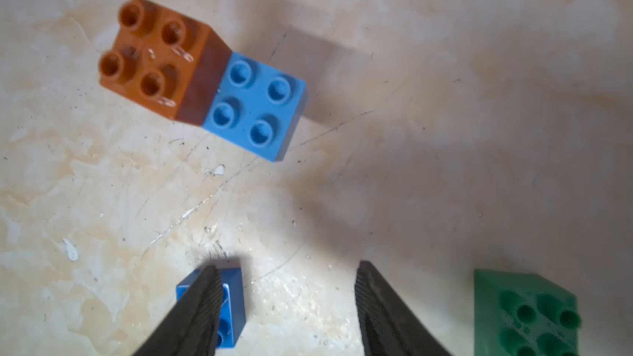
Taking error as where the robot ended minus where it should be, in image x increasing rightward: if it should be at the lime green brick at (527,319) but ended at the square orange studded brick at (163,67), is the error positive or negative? negative
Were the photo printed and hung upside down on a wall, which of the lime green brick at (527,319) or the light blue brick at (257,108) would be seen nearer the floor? the light blue brick
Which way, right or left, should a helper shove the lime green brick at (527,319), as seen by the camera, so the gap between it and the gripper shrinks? left
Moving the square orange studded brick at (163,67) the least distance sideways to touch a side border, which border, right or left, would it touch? left
